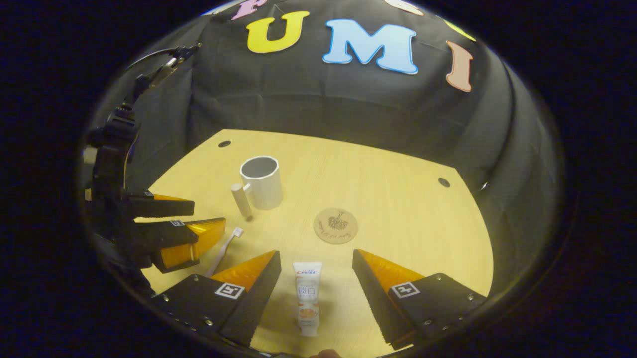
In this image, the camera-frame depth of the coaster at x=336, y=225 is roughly 30.8cm.
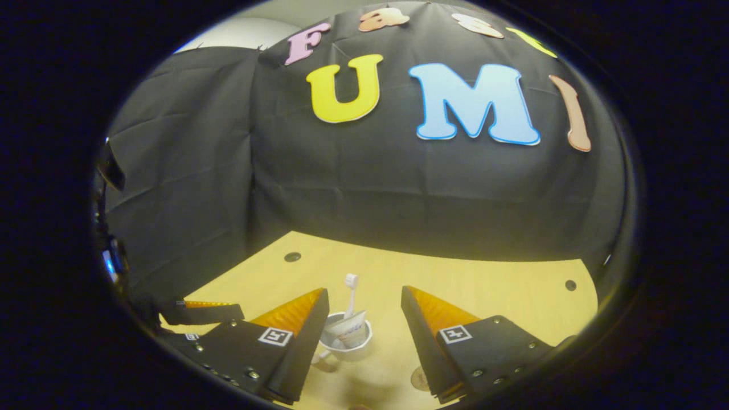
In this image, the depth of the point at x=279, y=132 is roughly 63.1cm.
